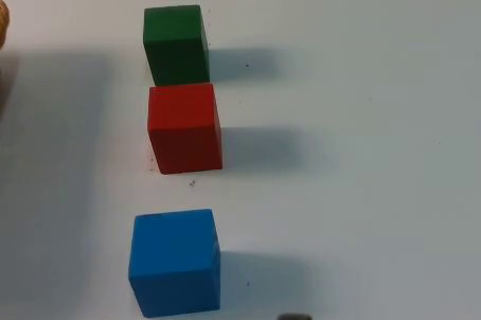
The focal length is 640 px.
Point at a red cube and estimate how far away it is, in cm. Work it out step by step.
Pixel: (184, 129)
Edge pixels: (180, 85), (187, 171)
Size in the image = sqrt((187 - 180)**2 + (171 - 85)**2) = 86 px
True size ~ 6.8 cm
Depth = focal length * true size / size in the image = 640 * 6.8 / 86 = 50.6 cm
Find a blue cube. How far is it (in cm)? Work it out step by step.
Pixel: (175, 274)
Edge pixels: (169, 213), (179, 312)
Size in the image = sqrt((179 - 169)**2 + (312 - 213)**2) = 100 px
True size ~ 6.6 cm
Depth = focal length * true size / size in the image = 640 * 6.6 / 100 = 42.2 cm
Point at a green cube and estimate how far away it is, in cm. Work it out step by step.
Pixel: (175, 42)
Edge pixels: (146, 47), (206, 42)
Size in the image = sqrt((206 - 146)**2 + (47 - 42)**2) = 60 px
True size ~ 5.0 cm
Depth = focal length * true size / size in the image = 640 * 5.0 / 60 = 53.3 cm
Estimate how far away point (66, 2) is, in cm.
67.1
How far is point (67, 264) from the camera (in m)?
0.460
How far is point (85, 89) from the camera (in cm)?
58.4
